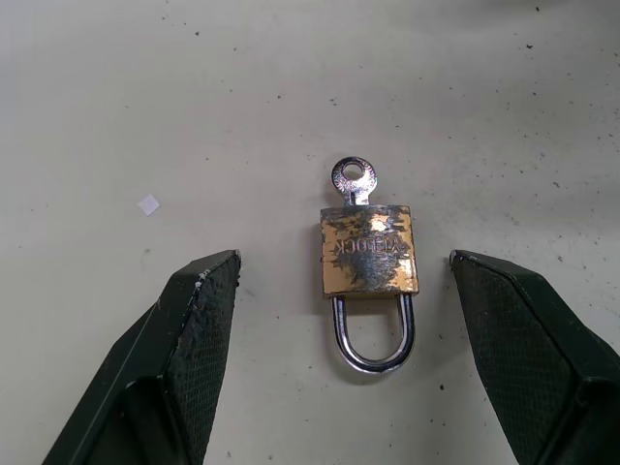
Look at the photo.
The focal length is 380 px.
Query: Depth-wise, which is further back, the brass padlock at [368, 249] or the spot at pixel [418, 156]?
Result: The spot at pixel [418, 156]
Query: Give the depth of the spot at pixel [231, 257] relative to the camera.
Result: 10.2 cm
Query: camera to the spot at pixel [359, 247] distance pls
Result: 9.5 cm
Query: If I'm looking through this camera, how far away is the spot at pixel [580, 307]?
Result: 9.7 cm
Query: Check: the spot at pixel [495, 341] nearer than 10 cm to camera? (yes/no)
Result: Yes
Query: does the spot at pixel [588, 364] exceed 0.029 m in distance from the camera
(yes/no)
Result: Yes
